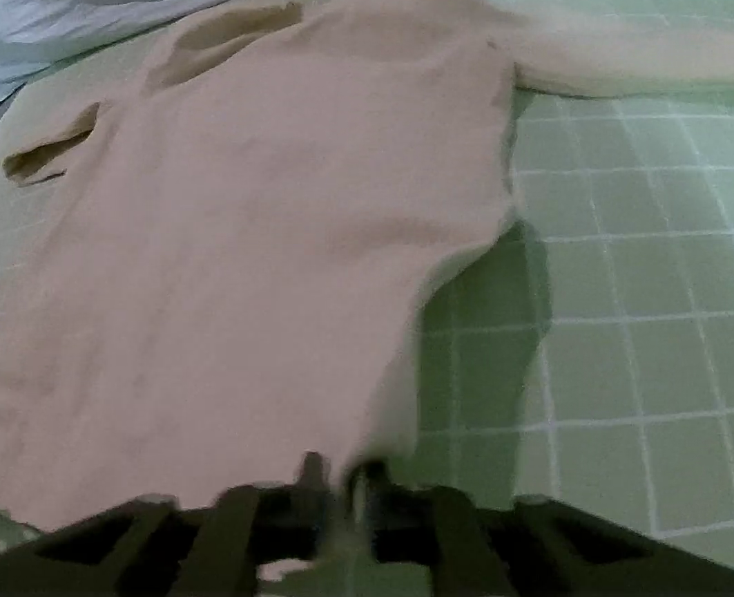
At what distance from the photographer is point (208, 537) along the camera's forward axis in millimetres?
70

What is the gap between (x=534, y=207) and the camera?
24.2cm

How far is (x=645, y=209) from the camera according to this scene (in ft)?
0.743

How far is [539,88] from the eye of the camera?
0.292 meters

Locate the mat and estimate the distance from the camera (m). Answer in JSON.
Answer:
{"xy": [717, 272], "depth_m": 0.199}

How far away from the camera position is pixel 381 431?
0.459ft

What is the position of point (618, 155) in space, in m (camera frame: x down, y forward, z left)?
(-0.078, 0.248, -0.135)

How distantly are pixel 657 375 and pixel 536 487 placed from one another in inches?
2.68

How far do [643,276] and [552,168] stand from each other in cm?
7.8

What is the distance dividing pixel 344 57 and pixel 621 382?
0.271 meters

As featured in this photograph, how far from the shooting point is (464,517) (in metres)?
0.079

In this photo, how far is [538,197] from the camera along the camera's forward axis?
0.805 ft

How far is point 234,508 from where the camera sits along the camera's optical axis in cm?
8.1

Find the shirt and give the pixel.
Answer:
(255, 217)

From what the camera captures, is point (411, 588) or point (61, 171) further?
point (61, 171)

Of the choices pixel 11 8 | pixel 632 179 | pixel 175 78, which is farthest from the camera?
pixel 11 8

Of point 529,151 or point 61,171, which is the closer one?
point 529,151

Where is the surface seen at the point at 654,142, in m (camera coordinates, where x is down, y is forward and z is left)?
(-0.089, 0.247, -0.160)

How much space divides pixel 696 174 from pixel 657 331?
0.103m
